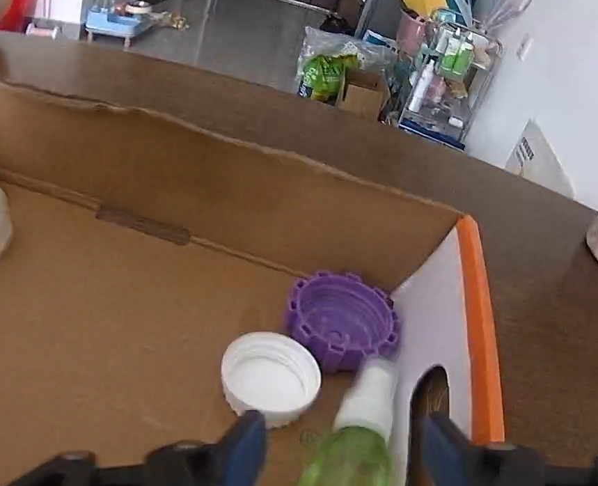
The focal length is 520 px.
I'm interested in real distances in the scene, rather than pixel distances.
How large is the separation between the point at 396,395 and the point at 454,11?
2.074 metres

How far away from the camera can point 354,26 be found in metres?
3.537

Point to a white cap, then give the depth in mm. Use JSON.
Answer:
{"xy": [269, 372], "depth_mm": 205}

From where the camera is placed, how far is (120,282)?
243 mm

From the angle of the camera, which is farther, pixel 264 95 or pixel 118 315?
pixel 264 95

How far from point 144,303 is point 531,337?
0.743ft

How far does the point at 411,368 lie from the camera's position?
8.45 inches

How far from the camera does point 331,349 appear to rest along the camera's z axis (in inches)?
8.55

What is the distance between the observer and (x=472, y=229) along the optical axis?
23.3 centimetres

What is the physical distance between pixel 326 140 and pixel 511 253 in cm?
17.4

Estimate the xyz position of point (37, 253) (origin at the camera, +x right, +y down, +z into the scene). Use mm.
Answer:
(-135, 2, 244)

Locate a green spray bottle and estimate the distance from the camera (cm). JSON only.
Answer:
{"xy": [345, 480], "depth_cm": 16.1}

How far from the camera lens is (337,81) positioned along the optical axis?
7.482ft

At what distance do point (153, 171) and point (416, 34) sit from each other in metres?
2.292

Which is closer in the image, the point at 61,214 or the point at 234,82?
the point at 61,214

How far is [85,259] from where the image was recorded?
249 millimetres

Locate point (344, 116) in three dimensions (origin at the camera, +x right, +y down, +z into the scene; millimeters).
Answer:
(41, -119, 478)

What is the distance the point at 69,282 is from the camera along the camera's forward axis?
23.5 cm

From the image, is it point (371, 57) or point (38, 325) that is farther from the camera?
point (371, 57)

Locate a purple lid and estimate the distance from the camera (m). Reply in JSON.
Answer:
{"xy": [342, 320], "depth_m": 0.235}
